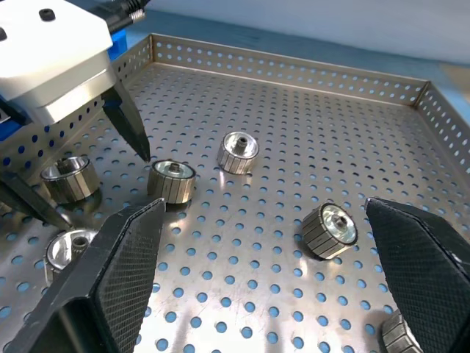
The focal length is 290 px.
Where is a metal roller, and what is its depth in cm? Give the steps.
Position in the image: (172, 178)
Edges: (148, 178), (193, 185)
Size in pixels = sqrt((193 - 148)^2 + (185 - 178)^2) = 46 px
True size: about 3.5 cm
Distance from the camera = focal length * true size / size in pixels = 290 * 3.5 / 46 = 22.1 cm
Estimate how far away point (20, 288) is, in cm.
17.0
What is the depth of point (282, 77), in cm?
43.0
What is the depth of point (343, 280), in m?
0.203
